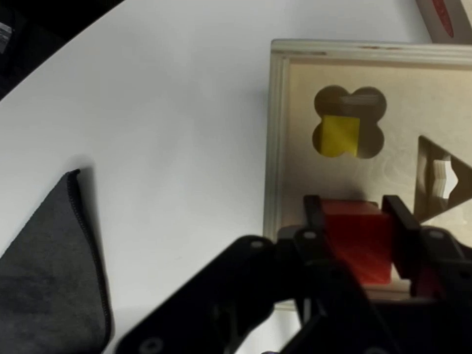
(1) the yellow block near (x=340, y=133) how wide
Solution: about 0.021 m
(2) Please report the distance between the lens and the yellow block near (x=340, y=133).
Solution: about 0.188 m
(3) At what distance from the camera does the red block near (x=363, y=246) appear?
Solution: about 0.144 m
